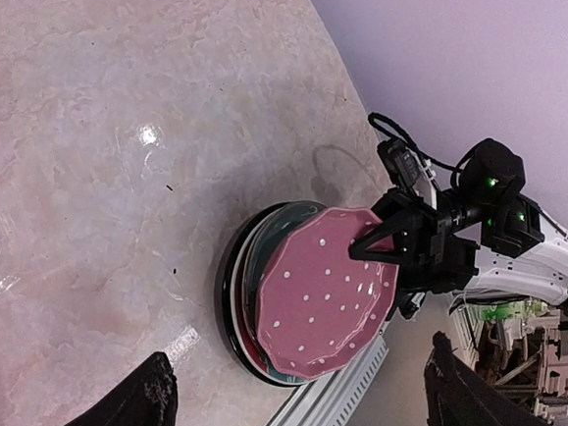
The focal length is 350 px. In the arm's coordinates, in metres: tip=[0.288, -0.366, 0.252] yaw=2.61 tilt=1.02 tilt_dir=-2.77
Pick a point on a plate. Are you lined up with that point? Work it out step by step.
Plate: at (325, 300)
Where the gripper would land if lowered straight down: (100, 314)
Offset right in the picture ≈ 0.218 m
Offset up in the picture ≈ 0.016 m
Picture right, in the arm's axes = (cos(yaw), sin(yaw)) = (cos(2.61), sin(2.61)) = (-0.862, 0.507)
Picture up, in the arm's axes = (-sin(yaw), cos(yaw)) = (-0.507, -0.862)
Move = offset right * picture right + offset up * picture up = 0.218 * (-0.862, 0.507) + 0.016 * (-0.507, -0.862) = (-0.196, 0.097) m
Goal = tip + move = (0.288, -0.366) + (-0.196, 0.097) = (0.092, -0.269) m
Length of the move = sqrt((-0.196)^2 + 0.097^2) = 0.219 m
Lined up (within 0.02 m)? 0.219 >= 0.02, so no
